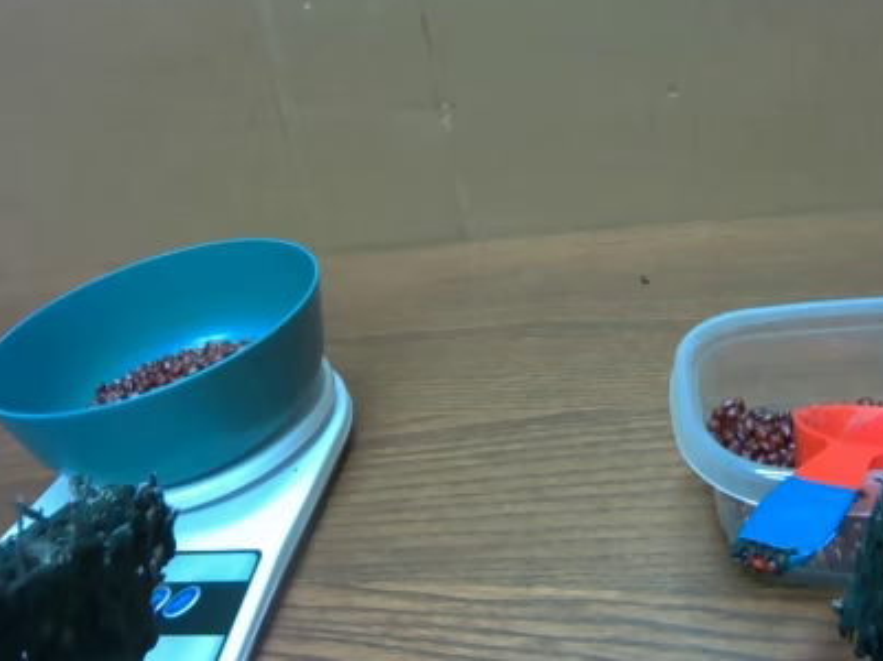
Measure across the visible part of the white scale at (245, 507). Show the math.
Actual size ≈ 6.4 cm
Opposite edges: (179, 484), (301, 540)
Size in pixels = √((301 - 179)² + (540 - 484)²) = 134 px
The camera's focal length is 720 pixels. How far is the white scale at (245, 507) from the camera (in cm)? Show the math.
Distance from the camera = focal length · actual size / size in pixels = 720 · 6.4 / 134 = 34.4 cm
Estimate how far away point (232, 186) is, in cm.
66.5
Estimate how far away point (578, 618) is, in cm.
28.8
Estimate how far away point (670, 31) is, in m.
0.55
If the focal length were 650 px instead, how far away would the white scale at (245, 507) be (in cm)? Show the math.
Distance from the camera = focal length · actual size / size in pixels = 650 · 6.4 / 134 = 31.0 cm
